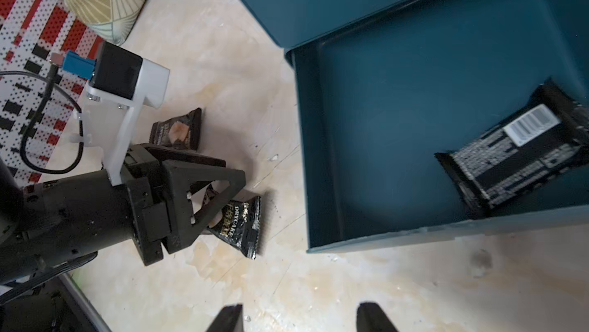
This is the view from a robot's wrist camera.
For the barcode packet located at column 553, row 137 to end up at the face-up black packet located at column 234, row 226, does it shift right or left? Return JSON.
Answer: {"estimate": "left"}
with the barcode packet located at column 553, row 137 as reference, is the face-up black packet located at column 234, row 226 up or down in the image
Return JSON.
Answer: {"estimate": "down"}
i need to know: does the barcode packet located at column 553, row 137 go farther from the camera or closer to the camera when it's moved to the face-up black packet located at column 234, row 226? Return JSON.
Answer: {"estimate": "farther"}
